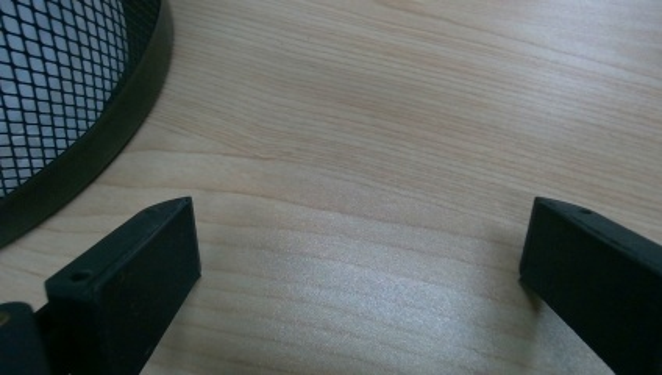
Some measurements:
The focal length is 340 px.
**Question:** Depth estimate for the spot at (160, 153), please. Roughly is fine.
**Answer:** Roughly 12cm.

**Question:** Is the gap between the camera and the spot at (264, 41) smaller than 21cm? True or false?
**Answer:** True.

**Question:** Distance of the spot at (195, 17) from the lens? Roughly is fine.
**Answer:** Roughly 15cm.

